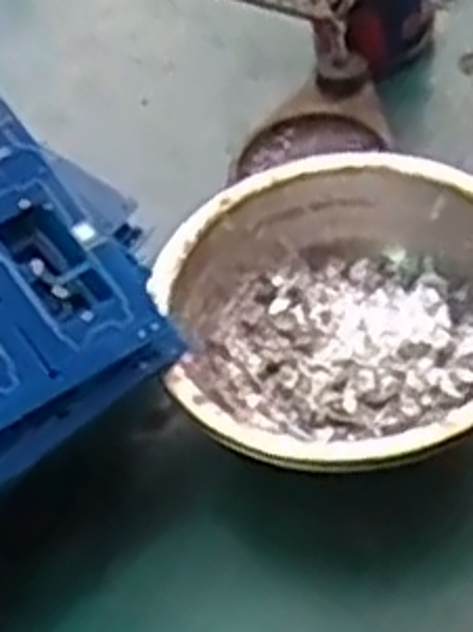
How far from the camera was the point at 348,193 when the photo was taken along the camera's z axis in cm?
44.5

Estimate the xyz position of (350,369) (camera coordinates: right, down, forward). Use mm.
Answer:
(38, 18, 412)

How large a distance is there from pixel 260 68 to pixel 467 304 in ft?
0.605

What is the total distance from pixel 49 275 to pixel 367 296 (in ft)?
0.373

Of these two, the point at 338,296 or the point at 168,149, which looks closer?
the point at 338,296

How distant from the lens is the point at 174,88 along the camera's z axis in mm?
574

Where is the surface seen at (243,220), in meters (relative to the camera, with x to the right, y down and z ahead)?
(0.003, -0.034, 0.442)

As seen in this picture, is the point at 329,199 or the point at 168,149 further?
the point at 168,149

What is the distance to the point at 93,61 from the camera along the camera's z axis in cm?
58.1

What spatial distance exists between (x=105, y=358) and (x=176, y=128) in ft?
0.752

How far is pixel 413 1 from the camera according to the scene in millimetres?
517

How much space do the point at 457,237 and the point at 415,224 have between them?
0.056 ft

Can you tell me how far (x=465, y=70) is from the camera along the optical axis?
52.7 centimetres

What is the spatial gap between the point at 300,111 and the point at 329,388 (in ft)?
0.478

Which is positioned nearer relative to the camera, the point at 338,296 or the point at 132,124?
the point at 338,296

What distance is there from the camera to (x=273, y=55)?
0.556 metres

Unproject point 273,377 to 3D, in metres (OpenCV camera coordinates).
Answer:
(0.012, 0.021, 0.419)

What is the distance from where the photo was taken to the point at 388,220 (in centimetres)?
44.5

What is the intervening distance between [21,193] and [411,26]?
0.209 meters

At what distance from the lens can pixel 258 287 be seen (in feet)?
1.465

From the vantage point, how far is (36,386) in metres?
0.365
